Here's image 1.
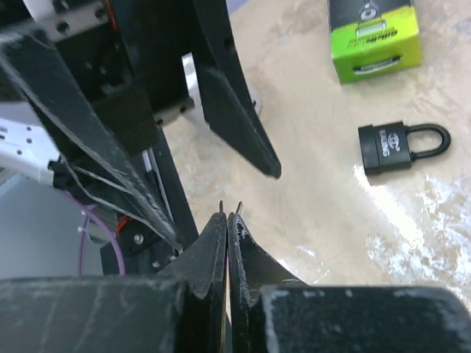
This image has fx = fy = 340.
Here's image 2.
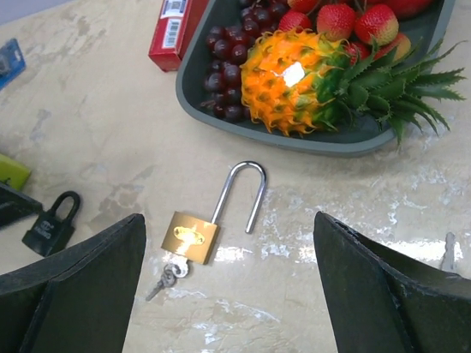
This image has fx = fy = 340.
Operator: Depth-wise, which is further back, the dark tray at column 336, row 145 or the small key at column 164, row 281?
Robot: The small key.
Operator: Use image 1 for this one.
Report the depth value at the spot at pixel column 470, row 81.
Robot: Roughly 375 millimeters.
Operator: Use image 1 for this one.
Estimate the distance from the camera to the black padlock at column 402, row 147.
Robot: Roughly 355 millimeters.
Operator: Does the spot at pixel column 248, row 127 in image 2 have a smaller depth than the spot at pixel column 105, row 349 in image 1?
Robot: No.
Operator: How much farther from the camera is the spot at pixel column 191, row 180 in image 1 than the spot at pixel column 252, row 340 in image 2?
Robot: 185 millimeters.
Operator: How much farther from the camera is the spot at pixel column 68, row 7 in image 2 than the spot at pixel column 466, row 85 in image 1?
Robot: 250 millimeters.
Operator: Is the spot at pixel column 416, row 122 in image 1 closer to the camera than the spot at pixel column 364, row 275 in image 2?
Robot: No.
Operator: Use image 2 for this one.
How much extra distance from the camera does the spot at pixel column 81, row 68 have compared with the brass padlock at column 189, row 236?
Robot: Roughly 181 millimeters.
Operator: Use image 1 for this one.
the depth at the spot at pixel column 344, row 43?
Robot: Roughly 416 millimeters.
